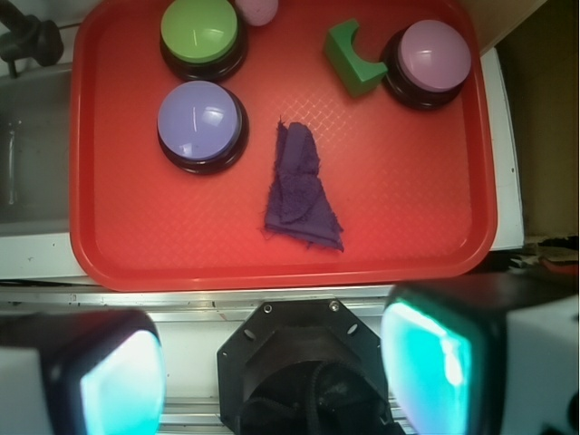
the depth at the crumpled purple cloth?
0.265m
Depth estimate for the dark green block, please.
0.260m
